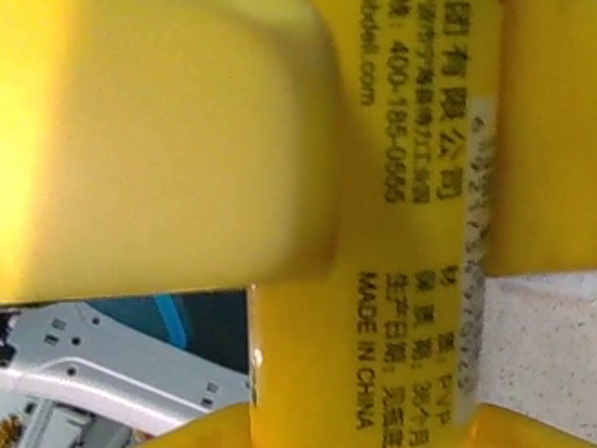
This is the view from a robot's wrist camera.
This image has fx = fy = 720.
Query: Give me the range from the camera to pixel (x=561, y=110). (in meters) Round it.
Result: 0.06
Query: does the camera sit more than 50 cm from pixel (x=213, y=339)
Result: yes
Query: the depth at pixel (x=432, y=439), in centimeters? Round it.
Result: 7
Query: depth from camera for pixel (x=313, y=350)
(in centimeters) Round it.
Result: 7
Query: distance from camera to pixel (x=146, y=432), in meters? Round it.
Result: 0.47
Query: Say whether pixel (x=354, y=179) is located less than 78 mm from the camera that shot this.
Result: yes
